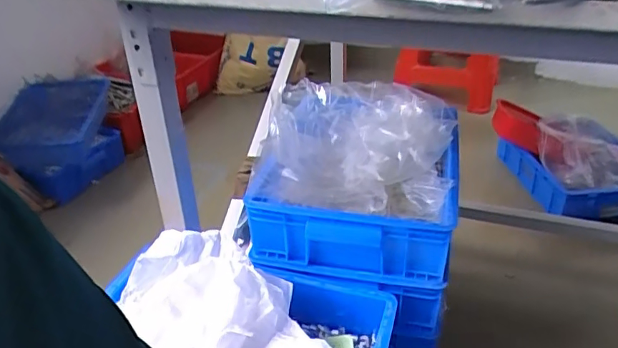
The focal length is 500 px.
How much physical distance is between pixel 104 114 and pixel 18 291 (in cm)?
139.9

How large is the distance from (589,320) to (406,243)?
2.022 feet

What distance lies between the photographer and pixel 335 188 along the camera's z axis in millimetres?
776

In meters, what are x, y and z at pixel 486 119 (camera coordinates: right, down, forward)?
(0.650, -0.200, 1.843)

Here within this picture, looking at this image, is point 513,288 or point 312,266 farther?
point 513,288

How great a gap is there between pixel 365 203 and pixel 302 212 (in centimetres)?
10.5

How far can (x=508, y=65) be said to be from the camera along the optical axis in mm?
2216

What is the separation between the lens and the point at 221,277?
0.619 meters

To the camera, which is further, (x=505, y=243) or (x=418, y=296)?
(x=505, y=243)

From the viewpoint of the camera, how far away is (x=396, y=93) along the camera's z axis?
0.897 m

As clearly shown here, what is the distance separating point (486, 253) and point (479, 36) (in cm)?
87.1

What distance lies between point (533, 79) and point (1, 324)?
94.52 inches

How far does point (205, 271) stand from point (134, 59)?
0.884 ft

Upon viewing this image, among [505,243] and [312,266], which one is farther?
[505,243]

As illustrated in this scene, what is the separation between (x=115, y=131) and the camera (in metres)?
1.468

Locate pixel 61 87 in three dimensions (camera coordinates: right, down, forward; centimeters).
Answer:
(-72.9, -25.6, 148.2)

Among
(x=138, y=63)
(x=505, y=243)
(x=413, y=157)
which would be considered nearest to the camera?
(x=138, y=63)

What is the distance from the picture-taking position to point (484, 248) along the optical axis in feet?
3.830

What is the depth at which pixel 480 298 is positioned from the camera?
1145mm

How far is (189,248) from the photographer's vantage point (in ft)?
2.174

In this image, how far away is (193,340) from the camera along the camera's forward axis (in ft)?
2.002

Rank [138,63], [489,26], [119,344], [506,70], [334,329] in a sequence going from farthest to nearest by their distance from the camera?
[506,70]
[334,329]
[138,63]
[489,26]
[119,344]

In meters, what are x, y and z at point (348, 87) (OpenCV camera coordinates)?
(0.077, -0.169, 0.983)
